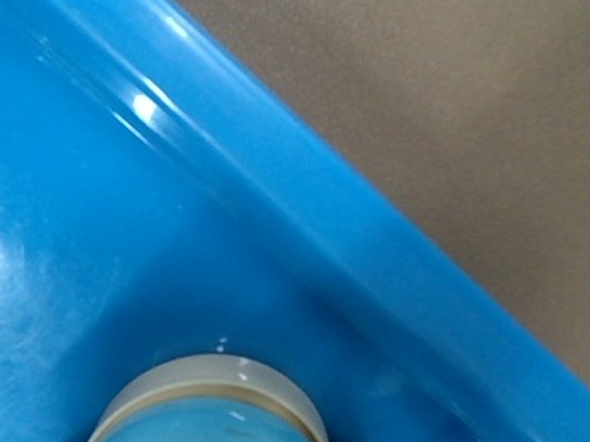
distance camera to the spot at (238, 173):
11.0 cm
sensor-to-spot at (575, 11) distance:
13.9 cm
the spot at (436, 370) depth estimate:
12.1 cm
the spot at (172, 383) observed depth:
13.5 cm
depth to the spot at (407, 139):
14.3 cm
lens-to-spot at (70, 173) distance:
13.5 cm
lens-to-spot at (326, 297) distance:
14.2 cm
